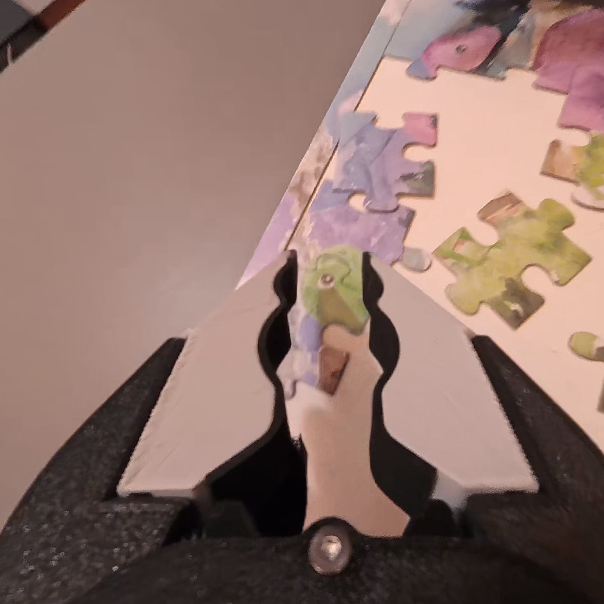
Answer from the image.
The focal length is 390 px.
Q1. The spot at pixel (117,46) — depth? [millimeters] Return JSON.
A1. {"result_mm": 246}

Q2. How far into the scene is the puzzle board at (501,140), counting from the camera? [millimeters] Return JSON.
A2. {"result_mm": 177}

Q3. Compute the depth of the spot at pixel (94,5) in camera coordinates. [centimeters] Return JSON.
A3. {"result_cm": 26.0}

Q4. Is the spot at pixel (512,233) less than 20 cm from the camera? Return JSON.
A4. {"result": true}

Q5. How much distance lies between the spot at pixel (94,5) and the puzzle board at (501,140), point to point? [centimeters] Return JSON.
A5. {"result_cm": 26.6}

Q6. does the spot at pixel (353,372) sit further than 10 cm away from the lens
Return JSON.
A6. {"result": true}

